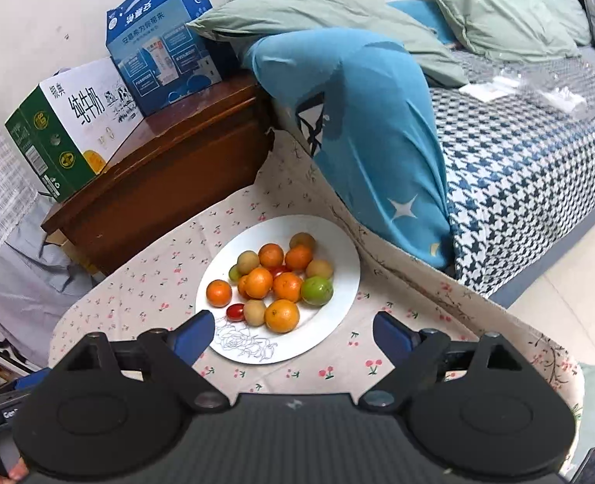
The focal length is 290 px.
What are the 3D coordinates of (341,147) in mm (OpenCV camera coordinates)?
(34, -73, 213)

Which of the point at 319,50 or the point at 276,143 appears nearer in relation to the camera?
the point at 319,50

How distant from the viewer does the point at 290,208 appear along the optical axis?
421 mm

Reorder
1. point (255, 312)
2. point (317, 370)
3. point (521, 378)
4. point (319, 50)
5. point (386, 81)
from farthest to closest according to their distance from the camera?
1. point (255, 312)
2. point (317, 370)
3. point (319, 50)
4. point (386, 81)
5. point (521, 378)

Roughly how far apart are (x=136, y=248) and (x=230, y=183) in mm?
230

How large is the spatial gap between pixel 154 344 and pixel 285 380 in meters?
0.203

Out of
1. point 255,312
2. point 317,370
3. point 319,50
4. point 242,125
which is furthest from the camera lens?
point 242,125

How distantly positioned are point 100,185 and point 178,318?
10.30 inches

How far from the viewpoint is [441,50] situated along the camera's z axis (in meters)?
0.421

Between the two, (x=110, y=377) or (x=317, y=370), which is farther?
(x=317, y=370)

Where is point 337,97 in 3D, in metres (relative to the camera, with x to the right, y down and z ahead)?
(0.027, -0.098, 0.178)

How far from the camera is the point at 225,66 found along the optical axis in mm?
523

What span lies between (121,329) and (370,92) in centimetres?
44.0

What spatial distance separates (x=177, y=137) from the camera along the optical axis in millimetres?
395

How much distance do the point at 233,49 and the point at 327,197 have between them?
471 millimetres

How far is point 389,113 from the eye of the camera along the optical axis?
0.164 m

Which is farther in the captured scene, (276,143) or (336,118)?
(276,143)

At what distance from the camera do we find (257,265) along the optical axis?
1.061ft

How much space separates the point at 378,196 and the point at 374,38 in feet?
0.392

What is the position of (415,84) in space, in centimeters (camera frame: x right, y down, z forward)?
(7.7, -10.3, 15.8)

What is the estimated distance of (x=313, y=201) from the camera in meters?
0.377

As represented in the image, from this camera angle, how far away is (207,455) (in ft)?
0.126

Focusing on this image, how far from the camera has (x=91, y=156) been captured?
1.224 feet
